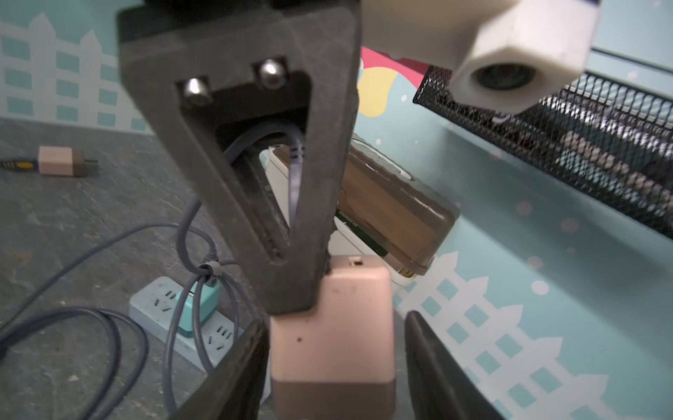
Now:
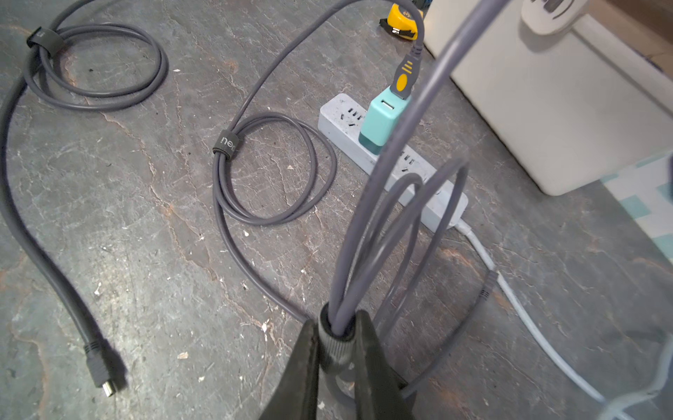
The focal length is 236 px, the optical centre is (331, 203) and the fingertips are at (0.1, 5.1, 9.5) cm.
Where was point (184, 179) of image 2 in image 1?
out of view
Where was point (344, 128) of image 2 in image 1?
[156, 316]
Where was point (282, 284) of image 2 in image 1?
out of view
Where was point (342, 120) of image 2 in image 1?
[156, 307]
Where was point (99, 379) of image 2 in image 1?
out of view
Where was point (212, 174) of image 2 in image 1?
out of view
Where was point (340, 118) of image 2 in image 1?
[154, 305]
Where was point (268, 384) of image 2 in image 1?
out of view
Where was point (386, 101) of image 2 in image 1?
[193, 292]
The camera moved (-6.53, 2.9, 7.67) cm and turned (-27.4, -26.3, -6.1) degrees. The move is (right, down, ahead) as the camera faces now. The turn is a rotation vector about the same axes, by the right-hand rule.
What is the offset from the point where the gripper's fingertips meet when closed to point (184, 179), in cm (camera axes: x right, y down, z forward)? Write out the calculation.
Same point in image 1: out of view, so can't triangulate
Estimated depth ≈ 21.3 cm
Right of the camera ≈ -13.3 cm
Down from the camera ≈ -2.0 cm
From the fingertips = (right, down, depth) - fingertips = (-13.3, -2.0, 21.3) - (0.1, 5.1, 9.5) = (-13.4, -7.1, 11.8) cm
Would the fingertips close on that exact spot? no
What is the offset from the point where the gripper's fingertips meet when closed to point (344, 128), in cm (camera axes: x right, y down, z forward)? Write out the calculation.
Same point in image 1: (156, 316)
Lens distortion: small
Without the rotation = (156, 316) rotated by (27.4, 26.3, 6.1) degrees = (293, 176)
Parallax in x = 293 - 344 = -51 px
Pixels from centre = 293 - 331 = -38 px
Depth = (focal length × move right - pixels from centre × move ahead) / parallax = (236 × (-6.53) - (-38) × 7.67) / (-51) = (-1541.08 - (-291.46)) / (-51) = -1249.62 / (-51) = 24.5 cm
Right of the camera ≈ 1.3 cm
Down from the camera ≈ -7.3 cm
From the fingertips = (right, down, depth) - fingertips = (1.3, -7.3, 24.5) - (0.1, 5.1, 9.5) = (1.2, -12.4, 15.0) cm
Would the fingertips close on that exact spot? no
